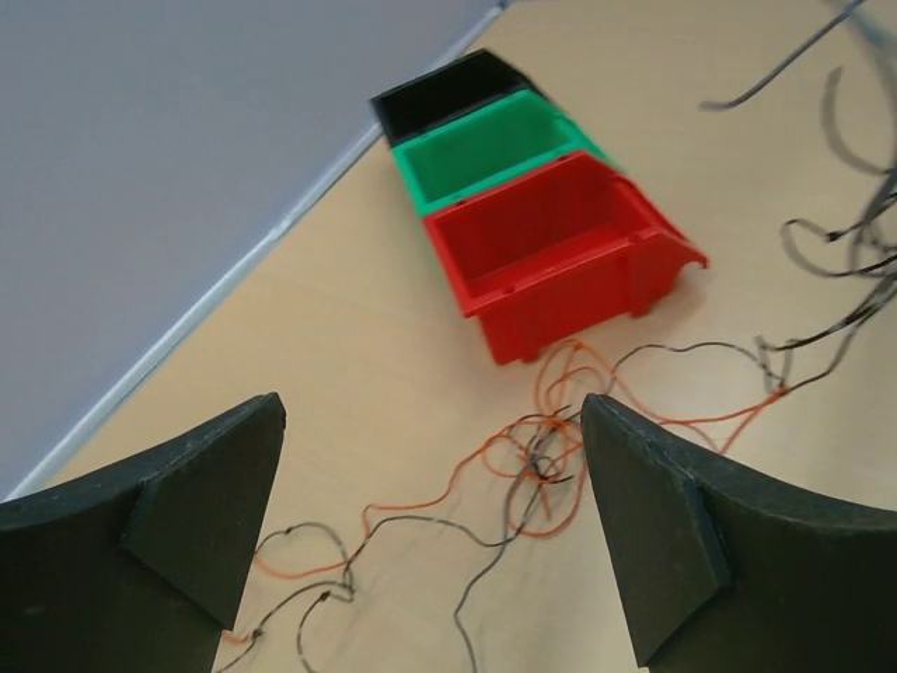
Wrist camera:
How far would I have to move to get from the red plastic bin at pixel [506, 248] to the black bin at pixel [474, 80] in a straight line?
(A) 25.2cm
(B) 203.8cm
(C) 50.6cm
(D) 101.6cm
(A) 25.2cm
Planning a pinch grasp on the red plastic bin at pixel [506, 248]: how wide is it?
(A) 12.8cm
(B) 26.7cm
(A) 12.8cm
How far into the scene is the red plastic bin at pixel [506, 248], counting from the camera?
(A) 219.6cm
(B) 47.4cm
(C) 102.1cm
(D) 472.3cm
(B) 47.4cm
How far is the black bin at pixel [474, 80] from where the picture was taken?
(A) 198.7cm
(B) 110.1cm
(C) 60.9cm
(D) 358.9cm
(C) 60.9cm
